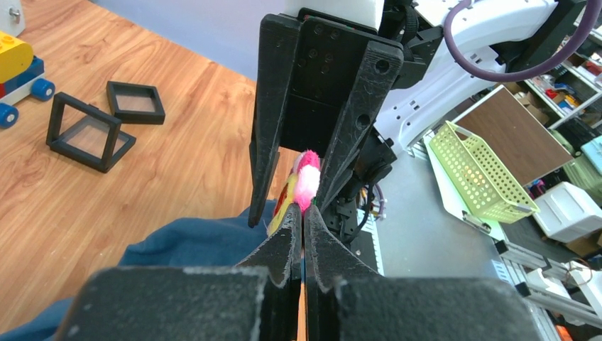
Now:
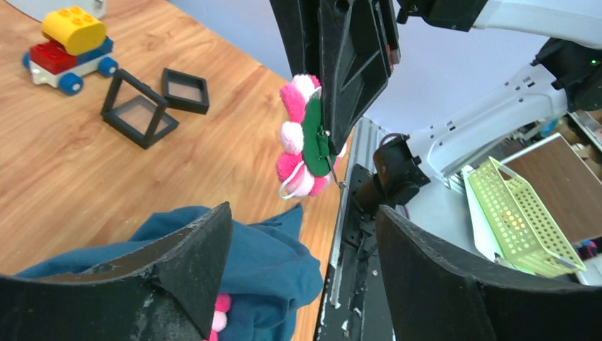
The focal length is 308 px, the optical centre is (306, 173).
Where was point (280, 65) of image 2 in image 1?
[231, 58]
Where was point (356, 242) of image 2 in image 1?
[335, 227]
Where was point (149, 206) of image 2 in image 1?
[122, 232]
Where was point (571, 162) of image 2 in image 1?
[516, 110]
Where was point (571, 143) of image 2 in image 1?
[513, 92]
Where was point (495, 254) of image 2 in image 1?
[463, 212]
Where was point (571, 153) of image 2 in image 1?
[514, 102]
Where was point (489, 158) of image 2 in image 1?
[446, 123]
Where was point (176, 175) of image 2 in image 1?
[144, 194]
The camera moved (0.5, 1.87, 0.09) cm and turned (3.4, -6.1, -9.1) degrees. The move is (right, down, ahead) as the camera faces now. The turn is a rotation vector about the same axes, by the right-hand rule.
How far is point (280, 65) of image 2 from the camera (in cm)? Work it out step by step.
Same point in image 1: (231, 58)
Lens distortion: small
With the camera's turn undone = (231, 58) rotated by (-3.4, 6.1, 9.1) degrees = (283, 73)
Disparity in y = 73 - 65 = 8 px, too small to triangulate
Depth by eye ≈ 74.8 cm
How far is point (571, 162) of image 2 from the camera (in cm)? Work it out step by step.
Same point in image 1: (516, 110)
Lens distortion: small
With the camera's turn undone = (516, 110) rotated by (-3.4, 6.1, 9.1) degrees = (573, 163)
Disparity in x = 573 - 571 = 2 px, too small to triangulate
Depth by eye ≈ 310.2 cm
